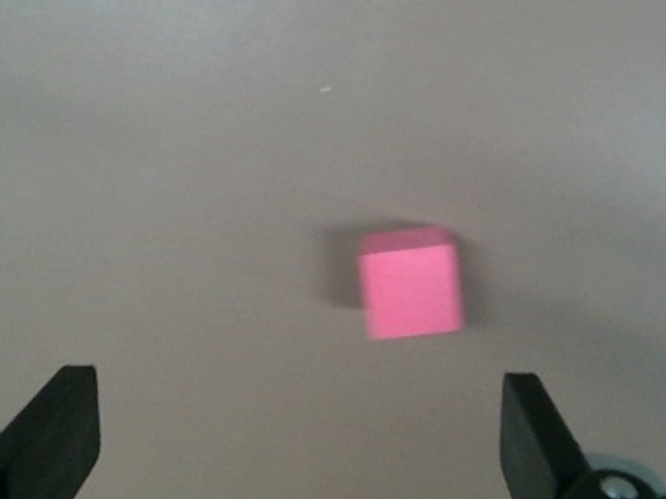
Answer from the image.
In this image, the depth of the pinkish-red foam cube seen at x=411, y=280 is roughly 45.4 cm.
To center on the pinkish-red foam cube seen at x=411, y=280, the arm must translate right.
